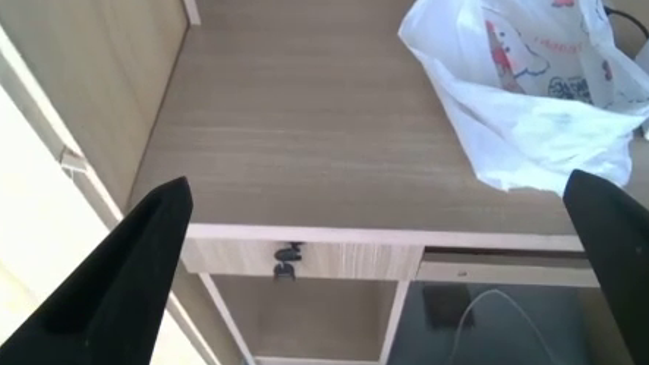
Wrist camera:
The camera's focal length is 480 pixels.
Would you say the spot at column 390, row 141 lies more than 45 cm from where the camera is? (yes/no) yes
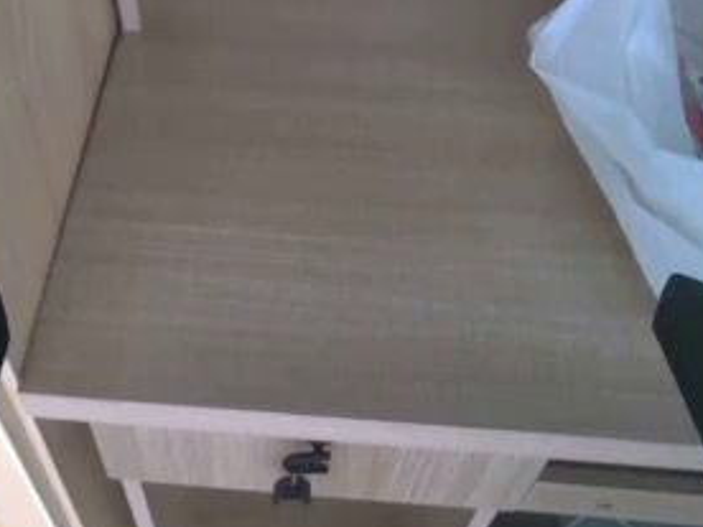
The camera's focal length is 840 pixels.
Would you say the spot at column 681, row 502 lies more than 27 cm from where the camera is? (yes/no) yes
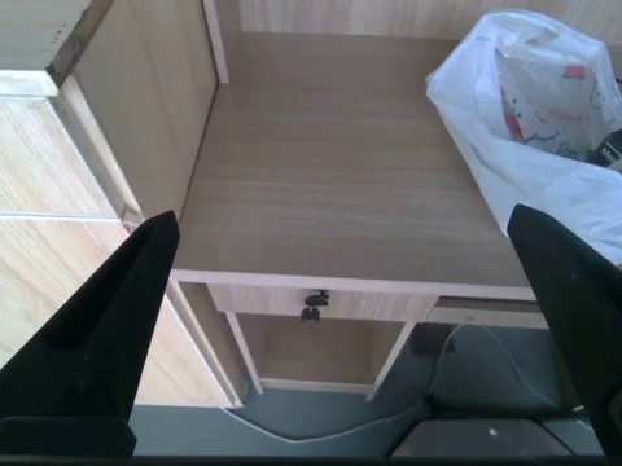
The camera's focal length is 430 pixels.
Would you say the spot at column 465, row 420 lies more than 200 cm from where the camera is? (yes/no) no
